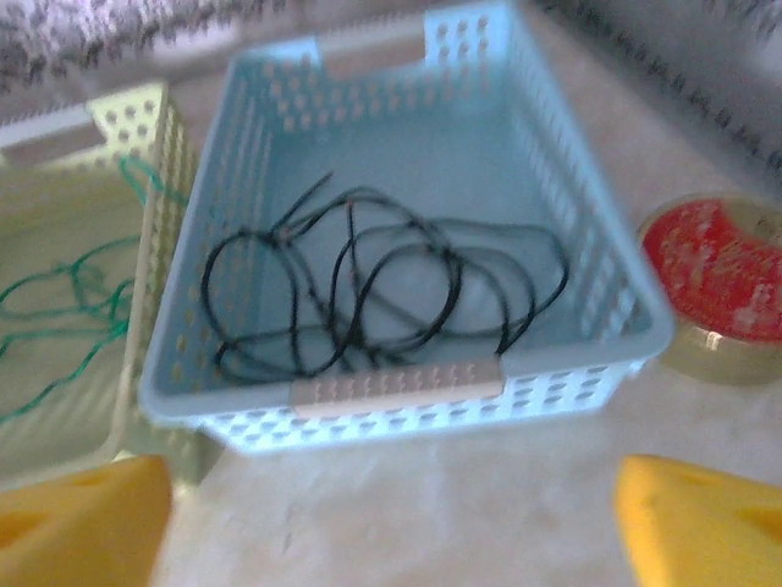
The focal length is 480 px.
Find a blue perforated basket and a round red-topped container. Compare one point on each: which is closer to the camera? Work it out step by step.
Blue perforated basket: at (403, 385), depth: about 17.4 cm
Round red-topped container: at (721, 275), depth: about 23.0 cm
Compare the depths: 17.4 < 23.0
Closer to the camera: blue perforated basket
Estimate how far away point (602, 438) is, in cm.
23.2
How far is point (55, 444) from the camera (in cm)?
27.8
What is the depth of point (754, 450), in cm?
21.8
